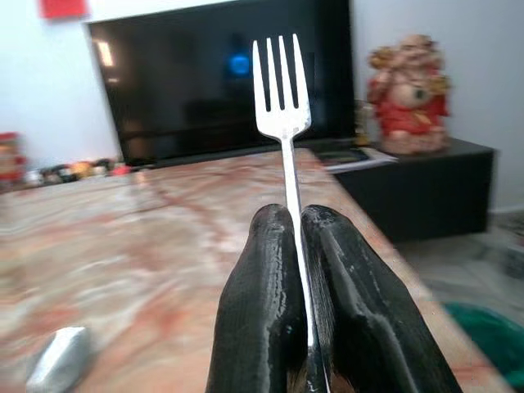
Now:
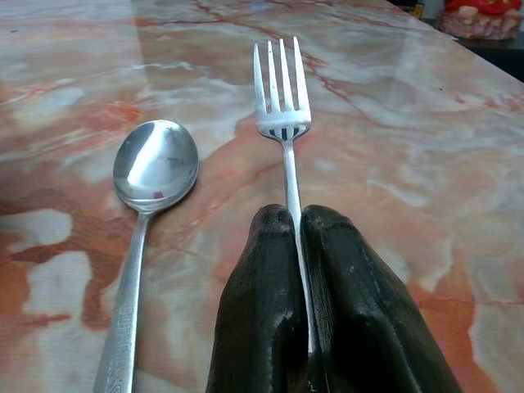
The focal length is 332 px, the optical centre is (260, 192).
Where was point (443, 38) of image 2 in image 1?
[335, 188]
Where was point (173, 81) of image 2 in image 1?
[109, 276]
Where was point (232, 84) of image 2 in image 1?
[150, 271]
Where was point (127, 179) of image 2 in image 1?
[30, 383]
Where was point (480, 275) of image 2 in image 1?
out of view
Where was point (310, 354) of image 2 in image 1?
on the gripper
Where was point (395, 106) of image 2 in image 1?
hidden
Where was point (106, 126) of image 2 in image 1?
[44, 330]
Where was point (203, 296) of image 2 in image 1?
out of view
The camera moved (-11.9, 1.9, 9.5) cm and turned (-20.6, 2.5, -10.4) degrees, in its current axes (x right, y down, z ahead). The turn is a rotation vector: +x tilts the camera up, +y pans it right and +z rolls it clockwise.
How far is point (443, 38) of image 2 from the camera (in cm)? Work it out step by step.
Match in image 1: (335, 188)
Lens distortion: small
Without the rotation = (335, 188) rotated by (20.6, -2.5, 10.4) degrees = (335, 78)
Parallax in x = 335 - 443 = -108 px
Pixels from centre = 335 - 260 = 75 px
Depth = (focal length * move right - pixels from centre * move ahead) / parallax = (332 * (-11.9) - 75 * 9.5) / (-108) = (-3950.8 - 712.5) / (-108) = -4663.3 / (-108) = 43.2 cm
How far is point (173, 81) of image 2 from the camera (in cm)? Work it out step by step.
Match in image 1: (109, 276)
Lens distortion: small
Without the rotation = (109, 276) rotated by (20.6, -2.5, 10.4) degrees = (91, 126)
Parallax in x = 91 - 173 = -82 px
Pixels from centre = 91 - 260 = -169 px
Depth = (focal length * move right - pixels from centre * move ahead) / parallax = (332 * (-11.9) - (-169) * 9.5) / (-82) = (-3950.8 - (-1605.5)) / (-82) = -2345.3 / (-82) = 28.6 cm
